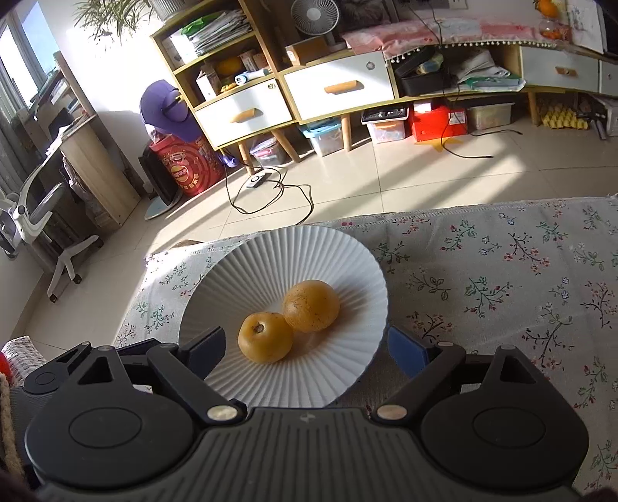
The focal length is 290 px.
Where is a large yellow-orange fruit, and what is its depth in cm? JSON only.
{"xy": [309, 304], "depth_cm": 22.9}
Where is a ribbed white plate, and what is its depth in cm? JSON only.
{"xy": [252, 279], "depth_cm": 31.2}
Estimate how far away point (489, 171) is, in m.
0.761
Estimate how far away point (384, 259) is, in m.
0.288
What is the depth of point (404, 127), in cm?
101.0
